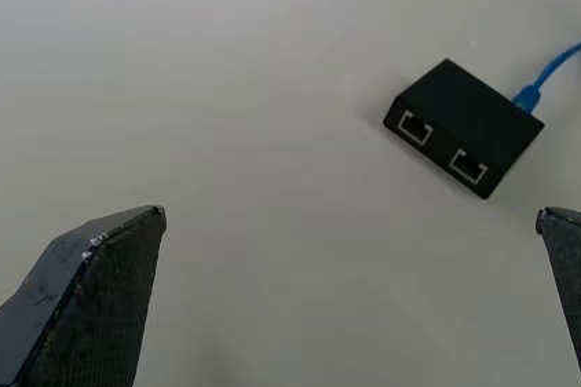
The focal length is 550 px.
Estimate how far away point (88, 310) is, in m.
0.068
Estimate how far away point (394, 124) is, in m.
0.233
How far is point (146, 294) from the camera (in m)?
0.091
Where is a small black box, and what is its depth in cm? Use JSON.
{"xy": [449, 114], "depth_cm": 22.6}
